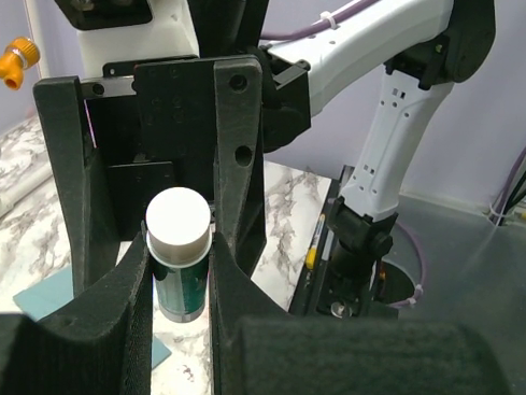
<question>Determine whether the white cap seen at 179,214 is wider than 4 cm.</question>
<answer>no</answer>
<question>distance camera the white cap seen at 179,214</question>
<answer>about 11.5 cm</answer>
